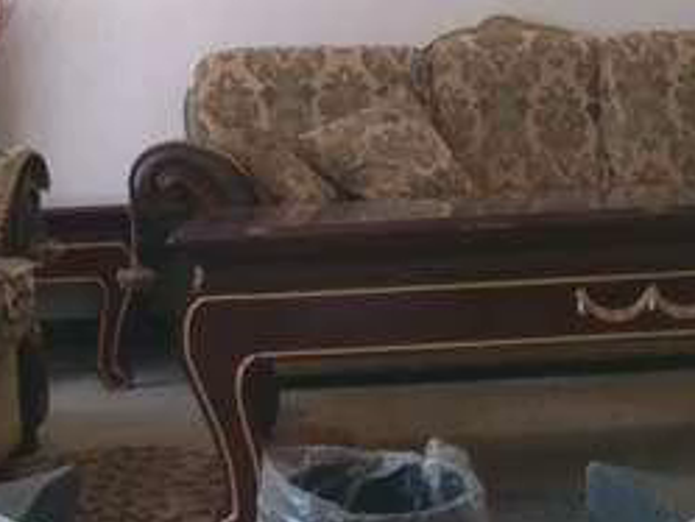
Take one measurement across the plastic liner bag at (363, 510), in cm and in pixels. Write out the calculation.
Actual size ≈ 22.9 cm
Endpoints: (260, 510), (487, 510)
Size in pixels = 487 - 260 = 227 px
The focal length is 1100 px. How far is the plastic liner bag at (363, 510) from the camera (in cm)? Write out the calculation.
Distance = focal length · actual size / size in pixels = 1100 · 22.9 / 227 = 111.0 cm
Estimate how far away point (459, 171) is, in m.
3.287
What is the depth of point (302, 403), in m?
2.710
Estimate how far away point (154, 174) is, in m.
2.809
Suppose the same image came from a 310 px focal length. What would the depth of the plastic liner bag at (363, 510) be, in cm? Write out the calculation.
Distance = focal length · actual size / size in pixels = 310 · 22.9 / 227 = 31.3 cm
